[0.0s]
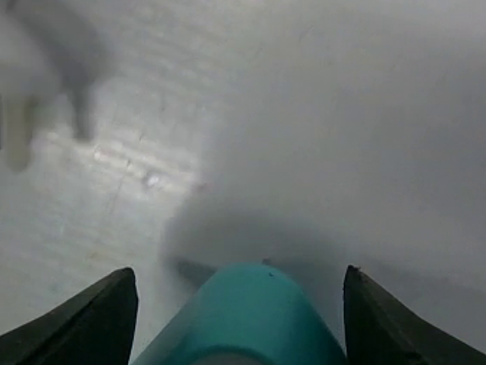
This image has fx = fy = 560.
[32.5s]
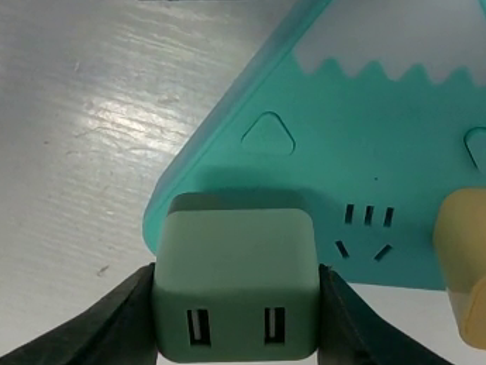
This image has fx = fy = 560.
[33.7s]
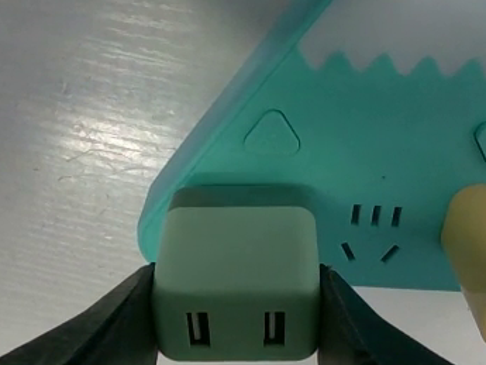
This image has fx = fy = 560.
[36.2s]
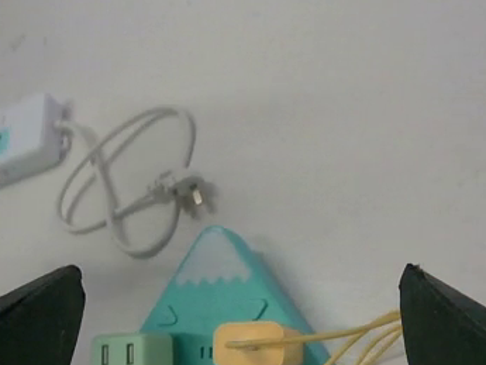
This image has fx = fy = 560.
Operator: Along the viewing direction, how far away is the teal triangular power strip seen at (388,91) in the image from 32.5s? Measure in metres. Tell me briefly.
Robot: Estimated at 0.153m.
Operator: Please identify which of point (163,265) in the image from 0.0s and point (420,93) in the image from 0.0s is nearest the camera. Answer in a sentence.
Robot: Pretty sure it's point (420,93) in the image from 0.0s.
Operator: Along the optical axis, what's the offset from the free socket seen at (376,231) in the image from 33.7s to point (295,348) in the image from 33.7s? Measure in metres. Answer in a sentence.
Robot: I'd say -0.036m.
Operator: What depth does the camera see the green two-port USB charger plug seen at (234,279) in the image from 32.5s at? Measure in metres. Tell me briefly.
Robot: Roughly 0.131m.
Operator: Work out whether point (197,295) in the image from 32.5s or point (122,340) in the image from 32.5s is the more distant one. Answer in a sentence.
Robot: It's point (197,295) in the image from 32.5s.
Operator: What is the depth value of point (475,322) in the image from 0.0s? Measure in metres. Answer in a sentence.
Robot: It's roughly 0.155m from the lens.
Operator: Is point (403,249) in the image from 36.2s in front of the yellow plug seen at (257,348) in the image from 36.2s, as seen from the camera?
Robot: No
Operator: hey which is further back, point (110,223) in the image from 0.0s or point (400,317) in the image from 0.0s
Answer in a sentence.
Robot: Point (110,223) in the image from 0.0s is the farther one.
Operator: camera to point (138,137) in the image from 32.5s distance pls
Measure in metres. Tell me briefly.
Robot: 0.210m.
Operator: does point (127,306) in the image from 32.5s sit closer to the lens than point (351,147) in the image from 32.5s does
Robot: Yes
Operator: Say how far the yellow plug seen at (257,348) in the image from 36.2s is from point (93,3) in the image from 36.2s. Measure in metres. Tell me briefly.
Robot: Just about 0.524m.
